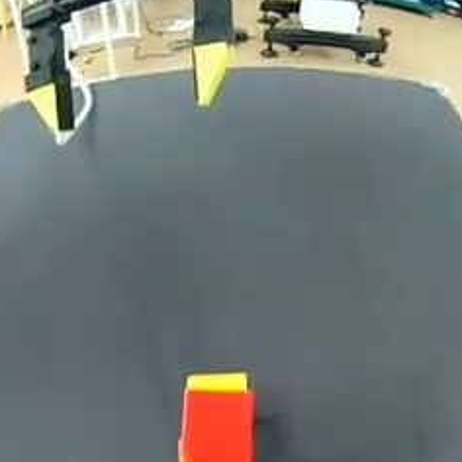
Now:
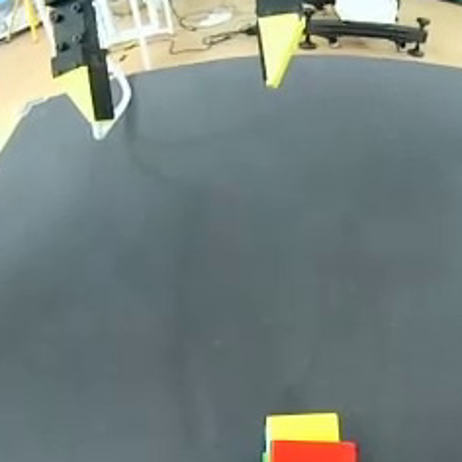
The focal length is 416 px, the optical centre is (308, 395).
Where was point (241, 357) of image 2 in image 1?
[184, 346]
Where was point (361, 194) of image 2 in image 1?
[299, 200]
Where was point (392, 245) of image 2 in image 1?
[325, 246]
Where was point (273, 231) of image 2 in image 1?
[216, 234]
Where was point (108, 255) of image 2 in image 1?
[67, 254]
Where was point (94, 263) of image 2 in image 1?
[54, 261]
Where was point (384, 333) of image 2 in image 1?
[314, 326]
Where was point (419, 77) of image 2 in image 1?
[364, 88]
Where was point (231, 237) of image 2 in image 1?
[179, 239]
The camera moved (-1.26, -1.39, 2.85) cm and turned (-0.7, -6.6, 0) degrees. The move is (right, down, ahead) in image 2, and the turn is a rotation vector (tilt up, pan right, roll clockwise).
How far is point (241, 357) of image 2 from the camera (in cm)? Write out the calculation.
Match in image 1: (184, 346)
Lens distortion: too large to triangulate
Estimated depth ≈ 27.5 cm
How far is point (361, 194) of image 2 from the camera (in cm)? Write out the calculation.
Match in image 1: (299, 200)
Lens distortion: too large to triangulate
Estimated depth ≈ 32.3 cm
